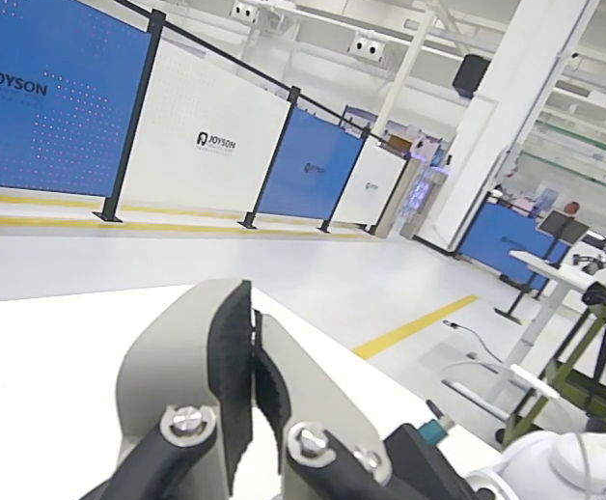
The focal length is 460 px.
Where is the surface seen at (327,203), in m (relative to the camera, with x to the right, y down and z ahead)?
(0.248, -0.475, 4.946)

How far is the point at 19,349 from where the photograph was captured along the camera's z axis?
1.537ft

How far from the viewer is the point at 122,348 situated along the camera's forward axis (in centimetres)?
55.1

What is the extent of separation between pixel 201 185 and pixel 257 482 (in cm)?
313.3

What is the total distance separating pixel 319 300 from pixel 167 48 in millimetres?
1701

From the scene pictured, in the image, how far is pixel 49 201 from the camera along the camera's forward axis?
2468mm

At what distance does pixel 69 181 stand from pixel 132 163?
414mm

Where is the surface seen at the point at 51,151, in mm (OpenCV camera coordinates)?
(-1283, -511, 2346)

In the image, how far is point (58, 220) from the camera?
7.762 ft

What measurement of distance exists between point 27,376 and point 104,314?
172 mm

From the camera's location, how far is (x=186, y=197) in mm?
3333

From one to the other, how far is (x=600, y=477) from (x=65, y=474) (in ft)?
1.411

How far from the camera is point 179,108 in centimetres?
292.5

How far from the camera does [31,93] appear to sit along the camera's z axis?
7.041 feet

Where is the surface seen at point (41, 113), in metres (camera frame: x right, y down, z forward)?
(-1.260, -0.662, 2.225)

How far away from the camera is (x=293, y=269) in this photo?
3.326 metres

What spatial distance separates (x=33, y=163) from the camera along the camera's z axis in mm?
2290

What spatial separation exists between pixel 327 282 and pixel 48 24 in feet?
7.331
